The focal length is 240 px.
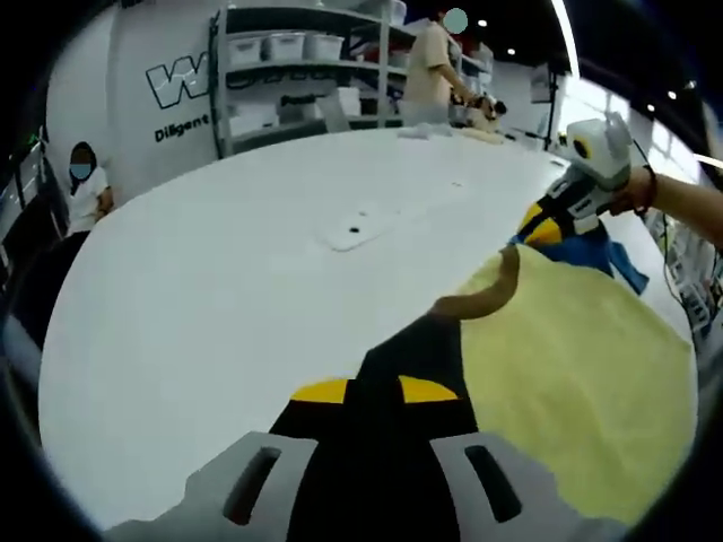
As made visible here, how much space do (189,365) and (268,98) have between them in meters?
2.527

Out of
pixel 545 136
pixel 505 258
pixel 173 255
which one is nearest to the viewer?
pixel 505 258

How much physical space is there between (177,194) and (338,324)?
18.46 inches

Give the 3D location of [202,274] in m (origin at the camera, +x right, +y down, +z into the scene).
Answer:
(-0.151, 0.004, 0.185)

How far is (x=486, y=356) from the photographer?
0.128 meters

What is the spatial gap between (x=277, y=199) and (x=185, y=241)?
0.137m

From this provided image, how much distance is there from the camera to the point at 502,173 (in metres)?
0.469

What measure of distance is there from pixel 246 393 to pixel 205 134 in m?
2.360

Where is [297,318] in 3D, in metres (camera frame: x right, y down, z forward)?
(-0.046, 0.033, 0.156)

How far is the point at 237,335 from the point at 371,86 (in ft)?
10.504

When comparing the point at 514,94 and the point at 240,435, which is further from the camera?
the point at 514,94

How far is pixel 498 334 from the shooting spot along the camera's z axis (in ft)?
0.454

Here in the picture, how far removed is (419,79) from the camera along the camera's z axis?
3.288 feet

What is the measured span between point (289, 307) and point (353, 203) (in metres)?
0.171

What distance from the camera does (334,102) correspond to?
5.192ft

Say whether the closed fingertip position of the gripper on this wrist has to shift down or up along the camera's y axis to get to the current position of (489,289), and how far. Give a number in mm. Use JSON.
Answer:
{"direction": "up", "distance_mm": 36}

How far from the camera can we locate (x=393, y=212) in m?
0.273

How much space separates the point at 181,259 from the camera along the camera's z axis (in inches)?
8.00

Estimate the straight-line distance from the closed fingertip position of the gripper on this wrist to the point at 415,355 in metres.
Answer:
0.030

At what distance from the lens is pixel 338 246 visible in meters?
0.219

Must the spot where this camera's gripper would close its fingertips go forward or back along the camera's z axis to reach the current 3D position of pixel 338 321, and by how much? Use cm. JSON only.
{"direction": "forward", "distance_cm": 3.1}

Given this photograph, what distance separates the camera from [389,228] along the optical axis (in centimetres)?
24.6

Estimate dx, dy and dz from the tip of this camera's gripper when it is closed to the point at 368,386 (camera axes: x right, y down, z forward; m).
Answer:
(0.004, 0.007, -0.015)

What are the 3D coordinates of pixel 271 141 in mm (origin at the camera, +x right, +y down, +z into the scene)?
(-892, -1211, 1902)

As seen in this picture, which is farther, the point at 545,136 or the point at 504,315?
the point at 545,136

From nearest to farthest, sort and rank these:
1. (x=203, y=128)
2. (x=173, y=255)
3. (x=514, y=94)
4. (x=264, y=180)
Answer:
(x=173, y=255)
(x=264, y=180)
(x=203, y=128)
(x=514, y=94)

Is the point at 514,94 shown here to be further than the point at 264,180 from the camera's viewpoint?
Yes
